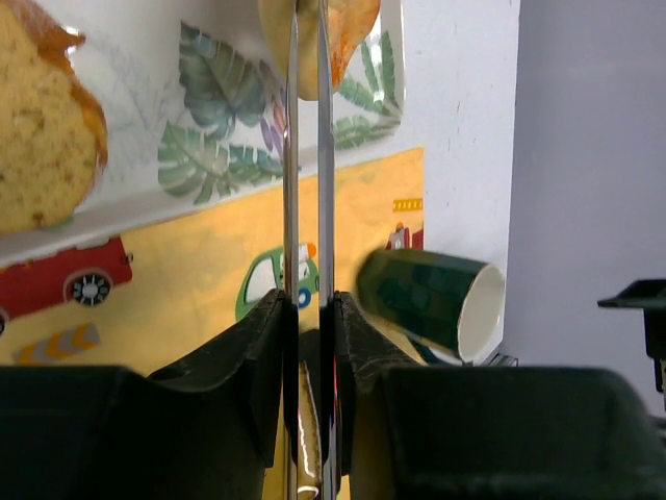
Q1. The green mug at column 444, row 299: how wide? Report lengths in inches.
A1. 5.1in

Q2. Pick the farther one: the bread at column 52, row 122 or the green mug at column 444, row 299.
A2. The green mug

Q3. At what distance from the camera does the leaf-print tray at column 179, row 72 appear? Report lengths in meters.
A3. 0.225m

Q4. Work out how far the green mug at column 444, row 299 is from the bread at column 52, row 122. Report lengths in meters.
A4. 0.267m

